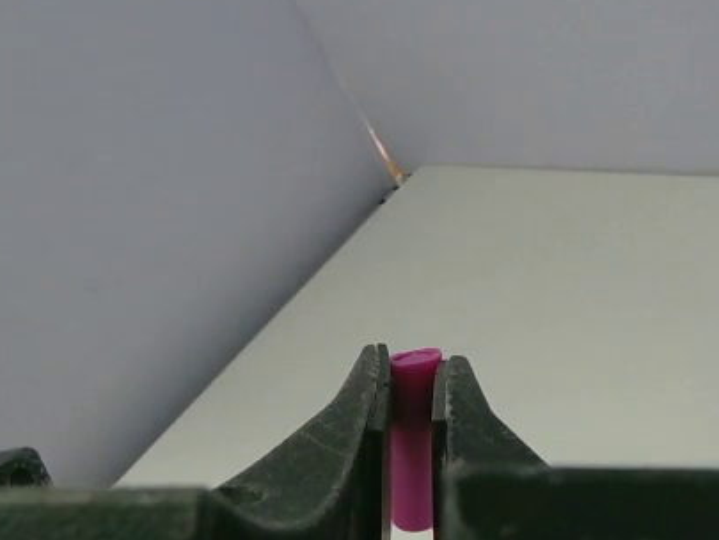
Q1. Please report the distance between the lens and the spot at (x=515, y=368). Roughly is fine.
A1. 22 in

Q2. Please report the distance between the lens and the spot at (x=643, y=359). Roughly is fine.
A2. 20 in

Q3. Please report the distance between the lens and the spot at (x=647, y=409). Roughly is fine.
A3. 19 in

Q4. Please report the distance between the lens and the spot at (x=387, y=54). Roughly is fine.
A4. 31 in

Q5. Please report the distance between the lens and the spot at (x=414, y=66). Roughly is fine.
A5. 31 in

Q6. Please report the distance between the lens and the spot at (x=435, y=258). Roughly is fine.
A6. 29 in

